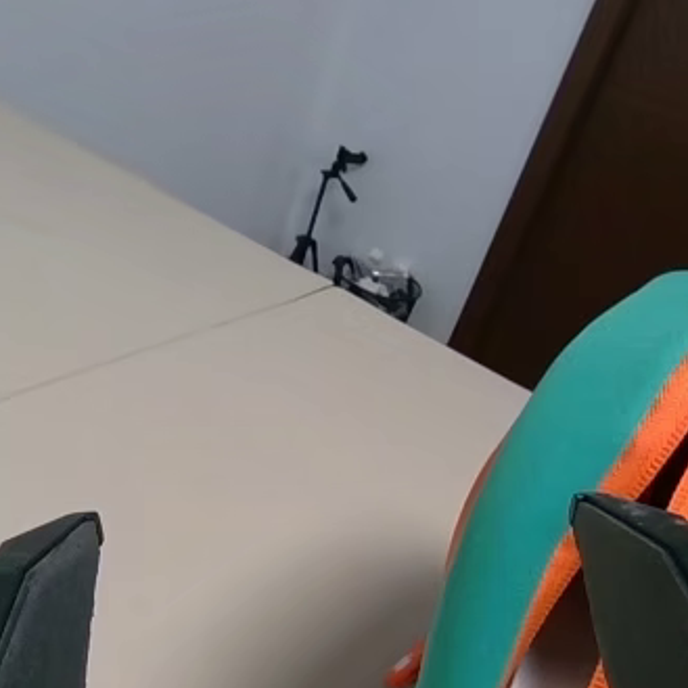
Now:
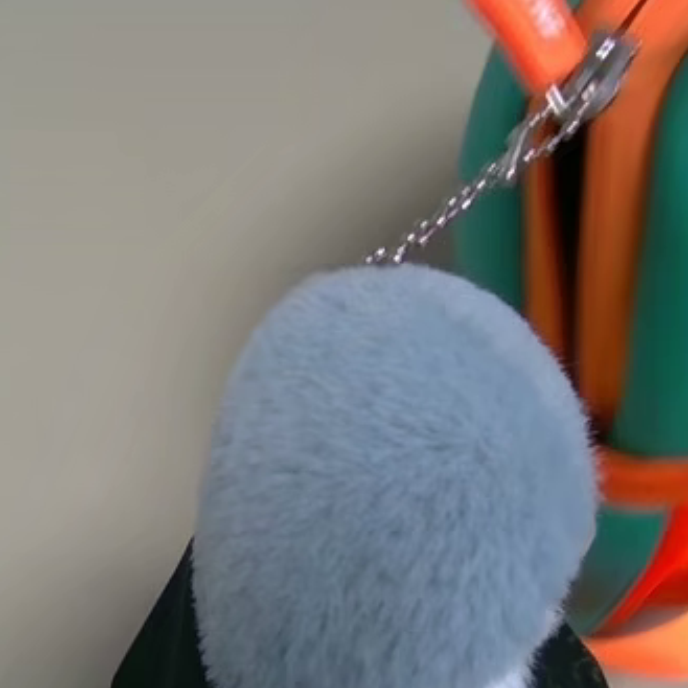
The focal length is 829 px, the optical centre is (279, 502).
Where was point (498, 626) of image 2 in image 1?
out of view
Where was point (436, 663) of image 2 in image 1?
out of view
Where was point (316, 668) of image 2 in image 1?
out of view
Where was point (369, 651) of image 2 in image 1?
out of view
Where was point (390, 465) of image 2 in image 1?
out of view
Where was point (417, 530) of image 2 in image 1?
out of view
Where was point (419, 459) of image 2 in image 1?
out of view
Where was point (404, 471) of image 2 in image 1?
out of view
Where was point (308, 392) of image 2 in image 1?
out of view
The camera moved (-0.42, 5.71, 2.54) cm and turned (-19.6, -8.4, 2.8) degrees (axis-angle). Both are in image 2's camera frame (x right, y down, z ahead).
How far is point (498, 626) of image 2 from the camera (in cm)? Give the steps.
Match in image 1: out of view, so can't triangulate
Depth ≈ 7.6 cm
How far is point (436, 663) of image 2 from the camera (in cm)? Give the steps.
Match in image 1: out of view, so can't triangulate
Depth ≈ 7.4 cm
